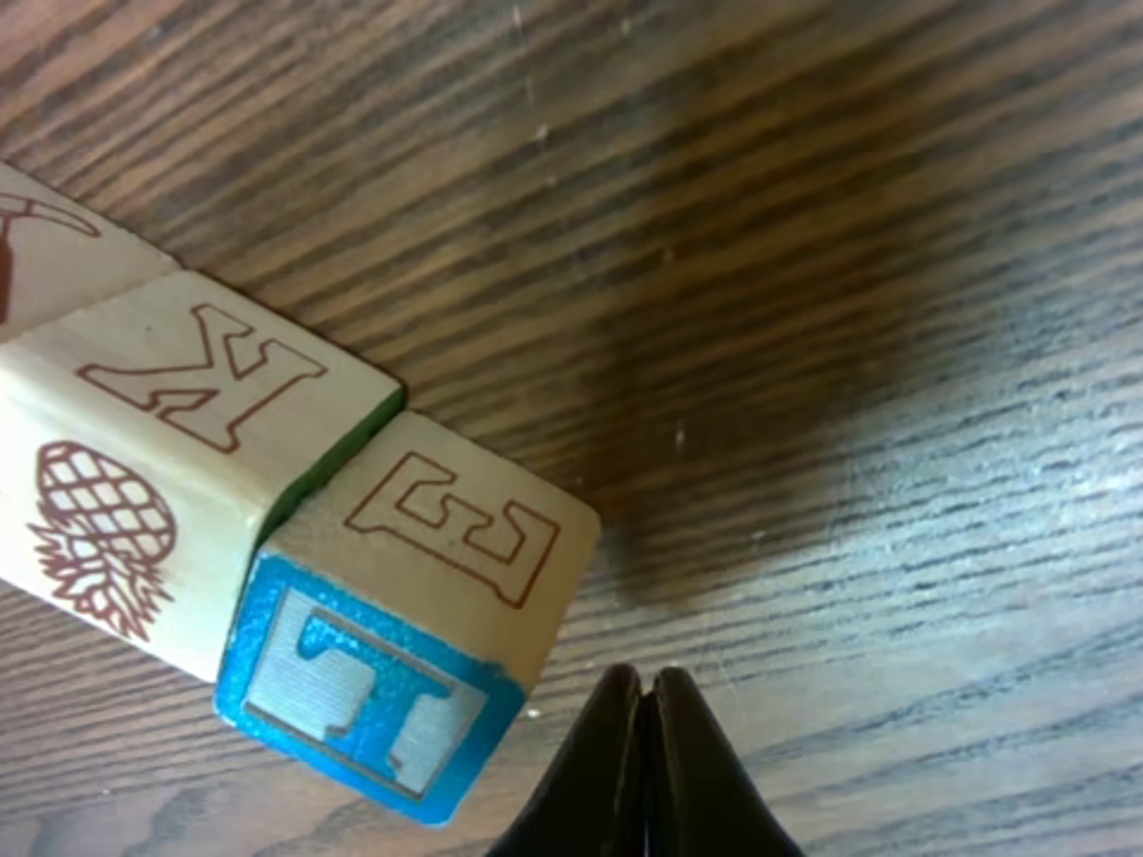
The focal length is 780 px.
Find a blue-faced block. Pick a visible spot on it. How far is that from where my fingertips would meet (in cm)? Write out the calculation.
Where the fingertips would meet: at (641, 708), depth ≈ 9.5 cm
Blue-faced block: at (415, 574), depth ≈ 8.2 cm
Forward = object depth - fingertip depth = 8.2 - 9.5 = -1.3 cm
Right of the fingertips ≈ -2.4 cm
Down from the fingertips ≈ -1.9 cm
Straight-line distance = sqrt(forward^2 + right^2 + down^2) = sqrt((-1.3)^2 + (-2.4)^2 + (-1.9)^2) = 3.3 cm
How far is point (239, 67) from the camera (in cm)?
8.6
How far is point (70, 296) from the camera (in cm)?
8.7
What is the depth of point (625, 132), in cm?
8.1
